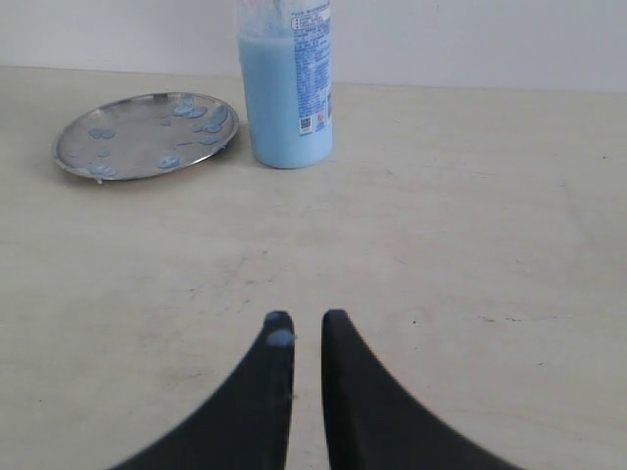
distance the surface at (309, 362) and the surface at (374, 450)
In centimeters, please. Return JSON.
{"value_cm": 4.2}
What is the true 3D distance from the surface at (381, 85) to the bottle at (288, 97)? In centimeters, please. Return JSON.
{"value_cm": 24.0}
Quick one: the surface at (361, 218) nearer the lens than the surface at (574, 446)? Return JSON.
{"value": false}
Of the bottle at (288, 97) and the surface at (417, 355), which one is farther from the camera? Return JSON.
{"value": "bottle at (288, 97)"}
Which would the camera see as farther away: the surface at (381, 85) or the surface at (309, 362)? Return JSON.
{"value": "surface at (381, 85)"}
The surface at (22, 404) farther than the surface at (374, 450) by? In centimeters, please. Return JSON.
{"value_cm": 23.1}
